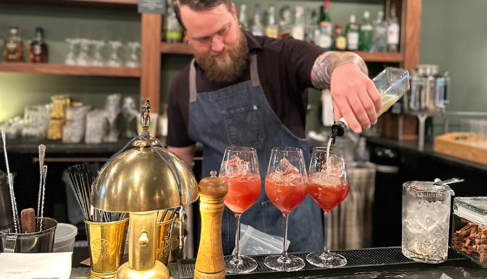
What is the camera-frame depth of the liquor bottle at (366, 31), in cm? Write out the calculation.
Edge pixels: (366, 10), (365, 51)
True span across the view ~ 31.7 cm
Span in the image = sqrt((366 - 365)**2 + (51 - 10)**2) = 41 px
Focal length ~ 430 px
Distance from the camera = focal length * true span / span in the image = 430 * 31.7 / 41 = 332.5 cm
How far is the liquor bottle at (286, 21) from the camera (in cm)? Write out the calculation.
Edge pixels: (286, 5), (284, 36)
True span across the view ~ 24.5 cm
Span in the image = sqrt((286 - 284)**2 + (36 - 5)**2) = 31 px
Distance from the camera = focal length * true span / span in the image = 430 * 24.5 / 31 = 339.8 cm
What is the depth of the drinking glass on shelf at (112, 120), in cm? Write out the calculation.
Edge pixels: (113, 93), (111, 142)
True span across the view ~ 35.7 cm
Span in the image = sqrt((113 - 111)**2 + (142 - 93)**2) = 49 px
Distance from the camera = focal length * true span / span in the image = 430 * 35.7 / 49 = 313.3 cm
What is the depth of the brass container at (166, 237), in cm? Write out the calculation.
Edge pixels: (174, 217), (165, 265)
True span across the view ~ 11.4 cm
Span in the image = sqrt((174 - 165)**2 + (265 - 217)**2) = 49 px
Distance from the camera = focal length * true span / span in the image = 430 * 11.4 / 49 = 100.0 cm
